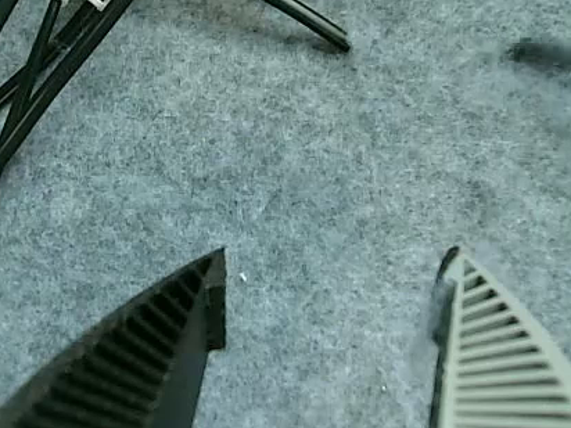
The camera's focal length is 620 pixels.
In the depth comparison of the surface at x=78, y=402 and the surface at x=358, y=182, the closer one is the surface at x=78, y=402.
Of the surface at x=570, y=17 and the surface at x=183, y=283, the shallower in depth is the surface at x=183, y=283.
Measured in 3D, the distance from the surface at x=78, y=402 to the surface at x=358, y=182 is 102 mm.
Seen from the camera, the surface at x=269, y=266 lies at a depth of 169 mm.
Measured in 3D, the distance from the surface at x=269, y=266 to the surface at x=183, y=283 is 50 mm.
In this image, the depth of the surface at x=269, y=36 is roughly 186 mm.
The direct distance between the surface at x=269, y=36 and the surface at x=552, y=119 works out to 82 mm.
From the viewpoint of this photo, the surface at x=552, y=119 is 168 mm away.
